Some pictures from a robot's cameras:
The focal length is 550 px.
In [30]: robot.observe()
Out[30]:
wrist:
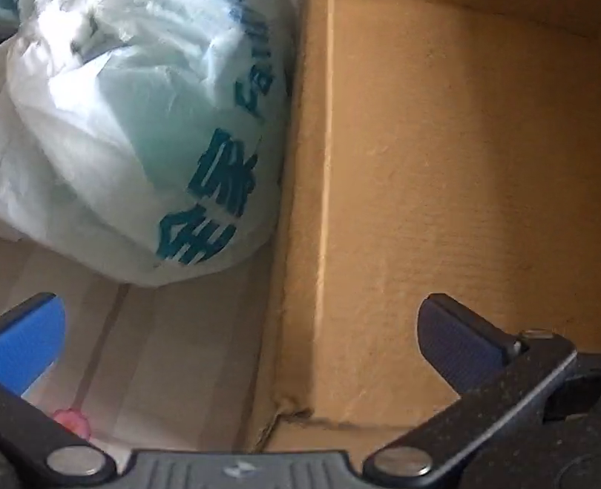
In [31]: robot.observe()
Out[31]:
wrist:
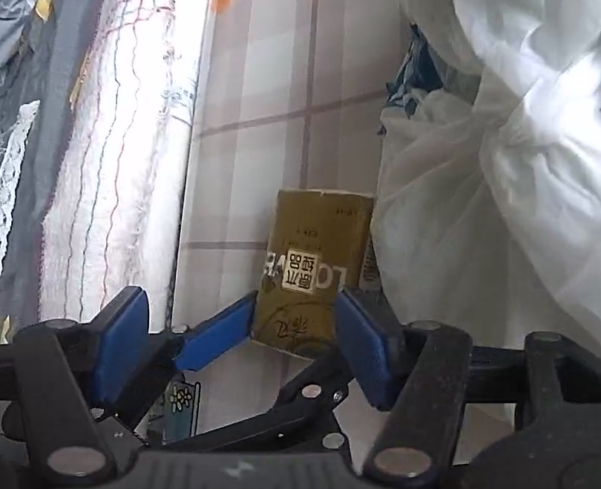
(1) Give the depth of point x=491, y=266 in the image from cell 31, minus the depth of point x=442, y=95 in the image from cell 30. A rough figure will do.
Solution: -231 mm.
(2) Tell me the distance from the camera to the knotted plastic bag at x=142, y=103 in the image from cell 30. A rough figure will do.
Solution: 216 mm.
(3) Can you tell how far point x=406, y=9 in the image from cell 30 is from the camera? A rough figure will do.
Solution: 421 mm.
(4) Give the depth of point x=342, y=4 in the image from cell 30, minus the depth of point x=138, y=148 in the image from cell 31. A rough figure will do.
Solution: 75 mm.
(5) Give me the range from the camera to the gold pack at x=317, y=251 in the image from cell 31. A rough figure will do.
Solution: 243 mm.
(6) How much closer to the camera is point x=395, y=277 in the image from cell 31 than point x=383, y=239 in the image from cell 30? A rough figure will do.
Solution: 137 mm.
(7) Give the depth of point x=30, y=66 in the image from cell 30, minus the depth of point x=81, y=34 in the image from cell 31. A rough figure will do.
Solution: -264 mm.
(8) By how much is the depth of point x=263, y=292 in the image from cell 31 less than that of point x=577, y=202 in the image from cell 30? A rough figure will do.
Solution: 74 mm.
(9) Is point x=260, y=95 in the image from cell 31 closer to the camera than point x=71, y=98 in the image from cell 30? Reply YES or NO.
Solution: NO.
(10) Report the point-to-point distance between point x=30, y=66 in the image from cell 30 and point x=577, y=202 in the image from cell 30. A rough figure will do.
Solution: 332 mm.
